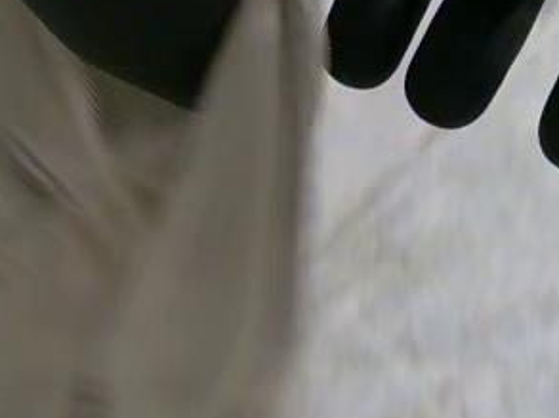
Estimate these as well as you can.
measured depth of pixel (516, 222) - 24.5 in
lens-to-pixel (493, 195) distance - 25.1 in
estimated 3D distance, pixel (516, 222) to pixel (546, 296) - 2.7 in
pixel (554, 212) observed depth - 24.6 in
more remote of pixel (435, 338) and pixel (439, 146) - pixel (439, 146)
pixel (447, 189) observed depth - 25.3 in
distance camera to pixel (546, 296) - 23.1 in
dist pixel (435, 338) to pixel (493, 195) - 5.6 in
